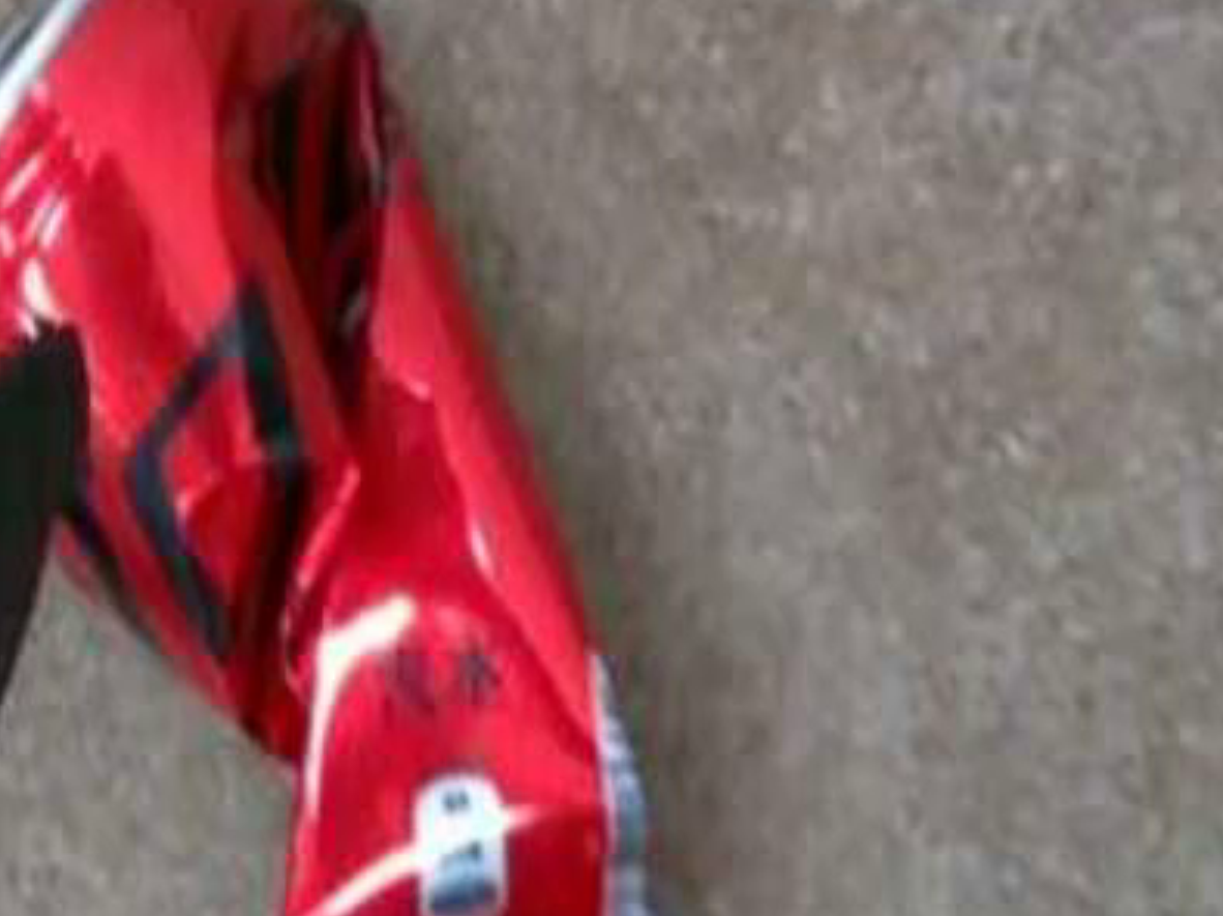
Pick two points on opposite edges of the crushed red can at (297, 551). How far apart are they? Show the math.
Actual size: about 4.9 cm
Edges: (126, 617), (533, 463)
Size in pixels = sqrt((533 - 126)^2 + (617 - 463)^2) = 435 px
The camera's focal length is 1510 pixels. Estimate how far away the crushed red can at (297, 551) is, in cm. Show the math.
Depth = focal length * actual size / size in pixels = 1510 * 4.9 / 435 = 17.0 cm
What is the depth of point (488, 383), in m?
0.182
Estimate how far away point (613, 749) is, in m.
0.175
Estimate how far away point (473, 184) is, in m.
0.204
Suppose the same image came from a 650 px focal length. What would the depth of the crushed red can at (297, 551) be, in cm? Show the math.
Depth = focal length * actual size / size in pixels = 650 * 4.9 / 435 = 7.3 cm
